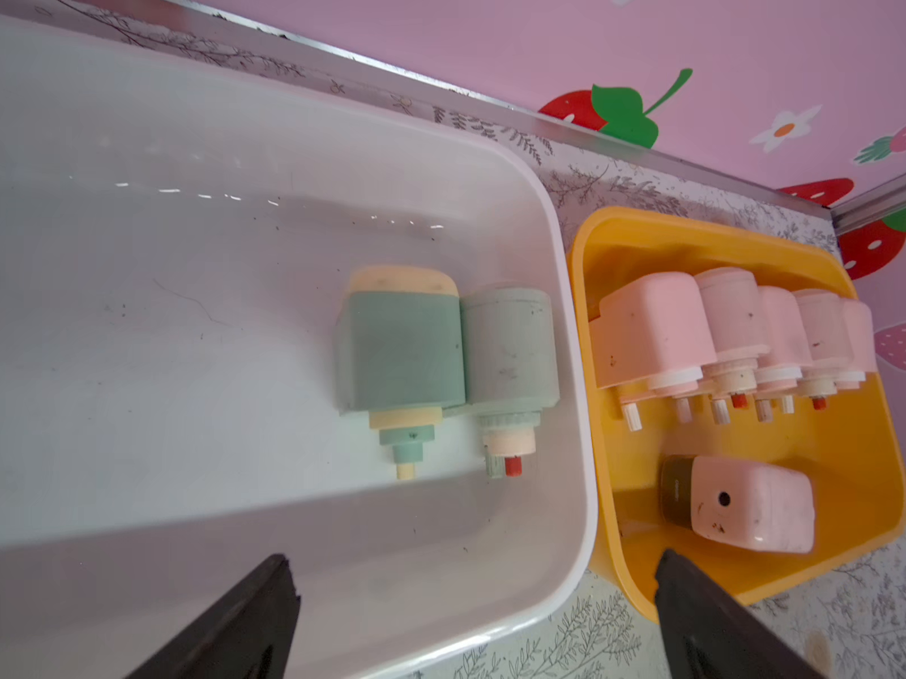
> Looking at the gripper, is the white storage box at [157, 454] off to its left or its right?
Relative to the end effector, the white storage box at [157, 454] falls on the left.
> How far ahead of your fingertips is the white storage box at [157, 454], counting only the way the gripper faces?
For the fingertips to be even with the white storage box at [157, 454], the arm must advance 3.4 in.
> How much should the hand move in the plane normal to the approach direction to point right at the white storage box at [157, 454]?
Aligning the claw with the white storage box at [157, 454] in the gripper frame takes 6.4 in to the left and 1.6 in down.
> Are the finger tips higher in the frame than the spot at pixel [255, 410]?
No.
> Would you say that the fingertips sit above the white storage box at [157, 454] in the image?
No.
